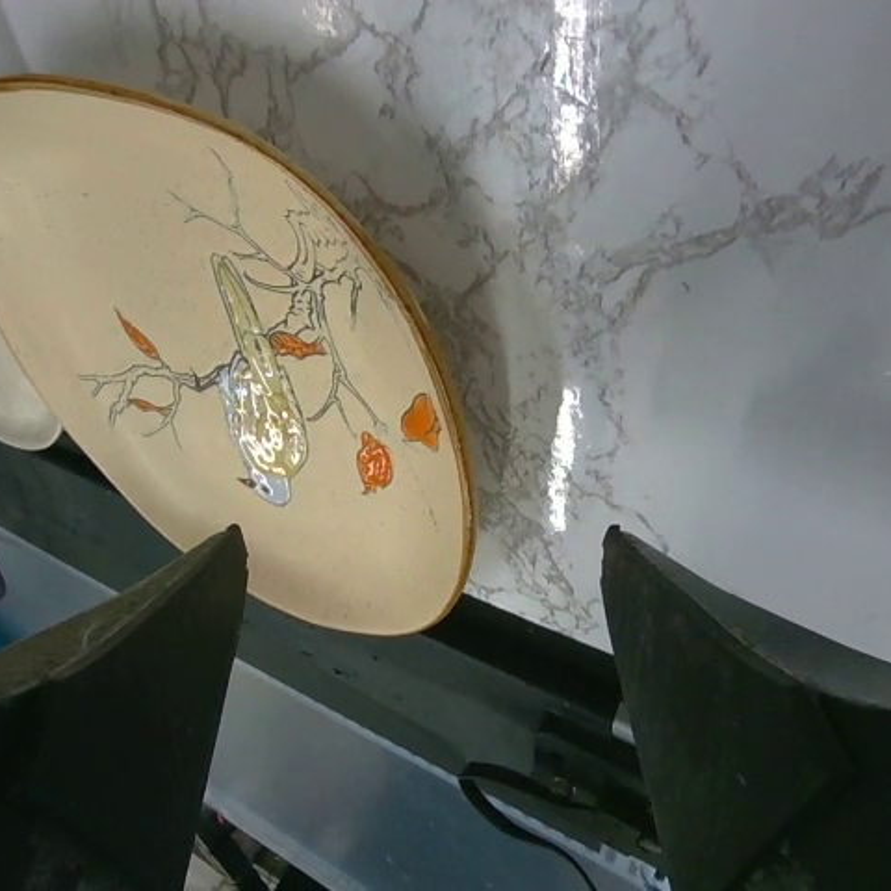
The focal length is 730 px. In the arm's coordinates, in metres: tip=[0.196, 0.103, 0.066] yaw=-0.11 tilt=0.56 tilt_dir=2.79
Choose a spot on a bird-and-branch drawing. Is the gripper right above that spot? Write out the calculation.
Bird-and-branch drawing: at (270, 422)
Going straight down, the gripper lands at: (544, 395)
Gap right in the picture ≈ -0.092 m
Gap up in the picture ≈ -0.042 m
Picture right, in the arm's axes = (cos(yaw), sin(yaw)) = (cos(-0.11), sin(-0.11)) = (0.994, -0.110)
Picture up, in the arm's axes = (-sin(yaw), cos(yaw)) = (0.110, 0.994)
Move = gap right × picture right + gap up × picture up = -0.092 × (0.994, -0.110) + (-0.042) × (0.110, 0.994) = (-0.096, -0.032) m
Target = tip + move = (0.196, 0.103) + (-0.096, -0.032) = (0.100, 0.071) m
Length of the move = √((-0.096)² + (-0.032)²) = 0.101 m
Lined up (within 0.02 m)? 0.101 ≥ 0.02, so no
